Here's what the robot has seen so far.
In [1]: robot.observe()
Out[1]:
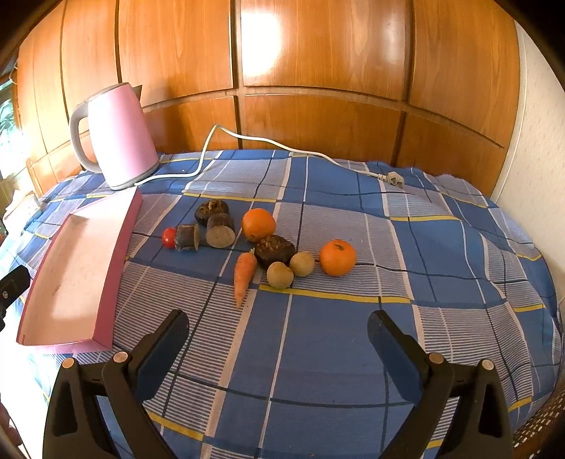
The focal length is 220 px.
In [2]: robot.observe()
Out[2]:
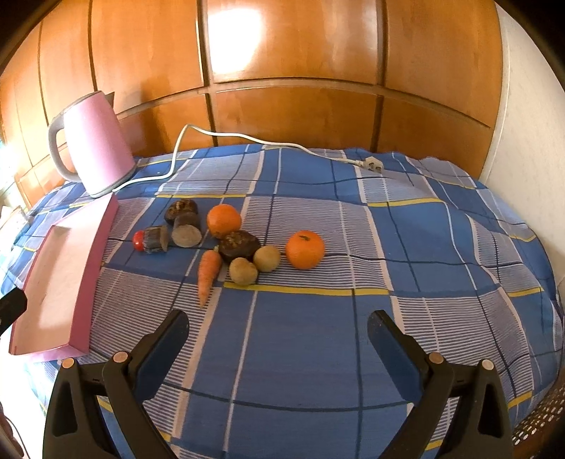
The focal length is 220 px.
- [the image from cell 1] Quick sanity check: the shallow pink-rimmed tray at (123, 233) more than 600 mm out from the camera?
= no
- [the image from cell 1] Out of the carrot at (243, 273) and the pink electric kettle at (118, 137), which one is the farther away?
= pink electric kettle
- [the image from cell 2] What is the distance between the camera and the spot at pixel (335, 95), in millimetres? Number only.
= 377
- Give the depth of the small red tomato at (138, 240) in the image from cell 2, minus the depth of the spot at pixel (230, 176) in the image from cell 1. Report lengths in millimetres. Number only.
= -163
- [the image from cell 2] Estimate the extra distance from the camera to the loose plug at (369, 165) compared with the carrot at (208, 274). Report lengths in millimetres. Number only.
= 152
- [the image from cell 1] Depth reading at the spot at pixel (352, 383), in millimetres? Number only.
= 142
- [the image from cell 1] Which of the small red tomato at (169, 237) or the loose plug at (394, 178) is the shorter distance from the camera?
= small red tomato
